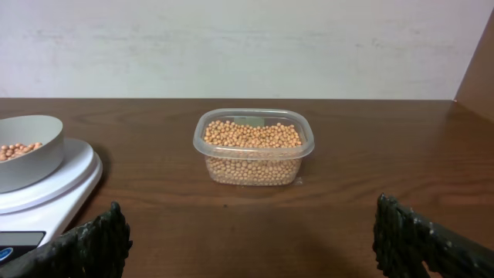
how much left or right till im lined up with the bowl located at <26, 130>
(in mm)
304 millimetres left

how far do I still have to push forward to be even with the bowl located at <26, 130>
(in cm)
about 24.3 centimetres

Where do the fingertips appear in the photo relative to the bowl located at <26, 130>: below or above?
below

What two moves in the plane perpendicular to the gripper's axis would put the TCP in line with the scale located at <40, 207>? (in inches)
9.3 inches left and 4.7 inches down

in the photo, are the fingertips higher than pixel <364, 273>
yes

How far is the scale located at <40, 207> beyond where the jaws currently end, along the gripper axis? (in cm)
about 15.3 centimetres

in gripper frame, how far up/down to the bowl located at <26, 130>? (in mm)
62 millimetres down

